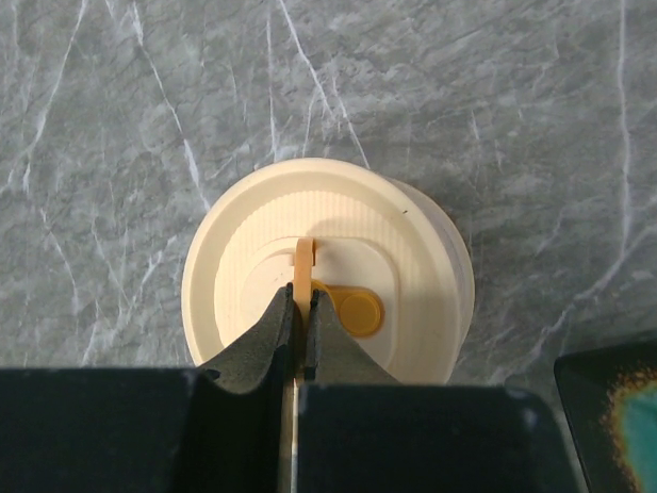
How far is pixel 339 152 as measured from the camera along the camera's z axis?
257 millimetres

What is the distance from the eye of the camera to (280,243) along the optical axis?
0.17 m

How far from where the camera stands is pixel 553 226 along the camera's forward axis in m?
0.23

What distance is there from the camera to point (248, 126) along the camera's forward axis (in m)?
0.27

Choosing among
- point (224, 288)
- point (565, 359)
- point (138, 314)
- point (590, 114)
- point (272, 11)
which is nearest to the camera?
point (224, 288)

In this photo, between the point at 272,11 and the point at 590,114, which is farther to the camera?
the point at 272,11

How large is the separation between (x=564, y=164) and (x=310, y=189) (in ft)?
0.50

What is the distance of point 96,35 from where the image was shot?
302 millimetres

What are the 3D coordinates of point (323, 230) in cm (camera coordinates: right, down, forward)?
(-0.2, -0.6, 16.4)

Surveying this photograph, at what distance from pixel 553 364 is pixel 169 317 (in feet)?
0.78

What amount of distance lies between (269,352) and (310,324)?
2.1cm

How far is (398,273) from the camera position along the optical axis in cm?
15.6

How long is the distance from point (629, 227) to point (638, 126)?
0.05 meters

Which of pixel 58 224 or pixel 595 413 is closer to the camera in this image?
pixel 595 413

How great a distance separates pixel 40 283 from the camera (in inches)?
12.24

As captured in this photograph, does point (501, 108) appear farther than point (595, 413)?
Yes

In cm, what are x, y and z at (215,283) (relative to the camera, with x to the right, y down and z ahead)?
(-4.9, 1.6, 18.0)

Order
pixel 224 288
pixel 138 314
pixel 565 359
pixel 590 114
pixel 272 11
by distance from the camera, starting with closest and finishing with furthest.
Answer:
pixel 224 288 < pixel 565 359 < pixel 590 114 < pixel 272 11 < pixel 138 314

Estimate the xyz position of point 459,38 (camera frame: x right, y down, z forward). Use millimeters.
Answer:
(76, -120, 241)

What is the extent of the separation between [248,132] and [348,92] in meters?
0.07

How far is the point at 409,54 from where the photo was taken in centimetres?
24.8

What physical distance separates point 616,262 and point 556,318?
0.139ft

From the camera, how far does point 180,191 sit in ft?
0.93
